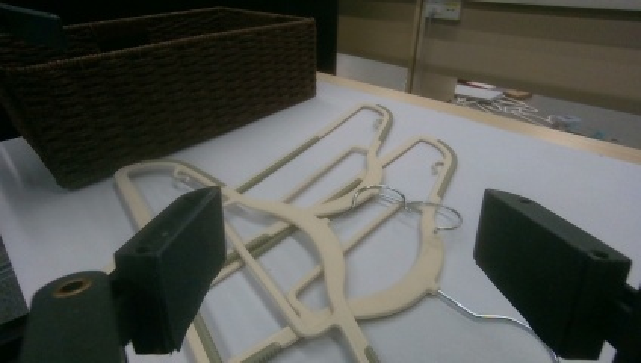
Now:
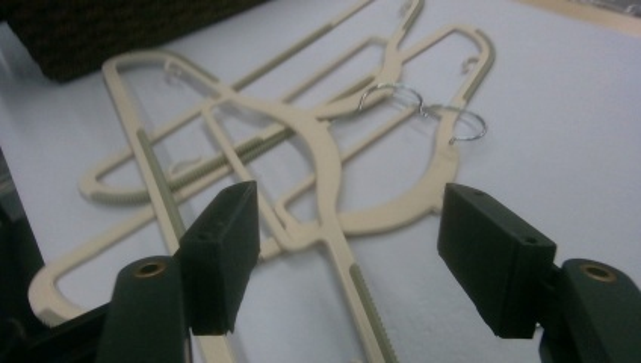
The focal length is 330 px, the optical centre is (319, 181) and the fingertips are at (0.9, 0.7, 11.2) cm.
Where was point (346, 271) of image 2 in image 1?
[362, 354]
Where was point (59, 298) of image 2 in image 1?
out of view
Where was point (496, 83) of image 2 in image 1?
[462, 182]
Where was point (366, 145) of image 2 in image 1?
[363, 238]
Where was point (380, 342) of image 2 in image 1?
out of view
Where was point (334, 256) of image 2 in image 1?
[349, 340]
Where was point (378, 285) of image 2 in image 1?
out of view
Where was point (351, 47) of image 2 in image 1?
[337, 155]
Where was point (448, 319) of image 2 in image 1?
out of view
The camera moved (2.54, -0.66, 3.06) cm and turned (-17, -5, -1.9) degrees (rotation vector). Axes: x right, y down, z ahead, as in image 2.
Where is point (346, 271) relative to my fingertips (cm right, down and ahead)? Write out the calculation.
Same point in image 1: (362, 354)
Lens distortion: small
With the camera's turn undone = (362, 354) rotated by (17, 5, 1.9) degrees = (382, 246)
Disparity in x = 382 - 346 = 36 px
Pixels from centre = 382 - 319 = 63 px
Depth = (focal length * move right - pixels from centre * move ahead) / disparity = (330 * 2.54 - 63 * 3.06) / 36 = (838.2 - 192.78) / 36 = 645.42 / 36 = 17.9 cm
Right of the camera = (x - centre x) * depth / focal length = (346 - 319) * 17.9 / 330 = 1.5 cm
Down from the camera = (y - centre y) * depth / focal length = (271 - 181) * 17.9 / 330 = 4.9 cm
Offset = (right, down, depth) - fingertips = (1.5, 4.9, 17.9) - (0.9, 0.7, 11.2) = (0.6, 4.2, 6.7) cm
Between the fingers? no
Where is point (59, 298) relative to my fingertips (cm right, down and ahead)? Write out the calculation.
Same point in image 1: out of view, so can't triangulate
Depth ≈ 18.0 cm
Right of the camera ≈ -14.4 cm
Down from the camera ≈ 6.5 cm
Offset = (right, down, depth) - fingertips = (-14.4, 6.5, 18.0) - (0.9, 0.7, 11.2) = (-15.3, 5.8, 6.8) cm
Between the fingers? no
